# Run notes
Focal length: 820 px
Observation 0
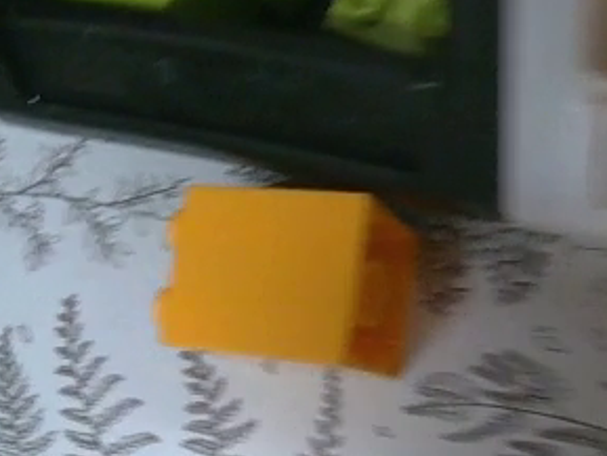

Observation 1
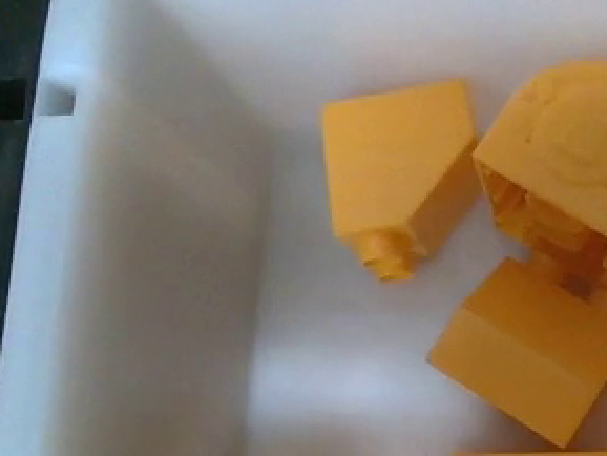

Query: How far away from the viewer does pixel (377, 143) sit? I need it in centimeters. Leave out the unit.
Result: 17.1
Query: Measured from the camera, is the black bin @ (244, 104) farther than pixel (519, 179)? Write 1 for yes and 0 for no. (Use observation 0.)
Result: 1
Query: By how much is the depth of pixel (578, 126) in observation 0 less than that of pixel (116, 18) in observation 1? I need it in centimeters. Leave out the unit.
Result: 2.3
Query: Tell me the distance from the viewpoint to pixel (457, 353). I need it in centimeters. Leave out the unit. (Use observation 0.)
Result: 16.7
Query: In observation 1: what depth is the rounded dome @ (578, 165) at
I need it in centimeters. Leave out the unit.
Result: 14.2
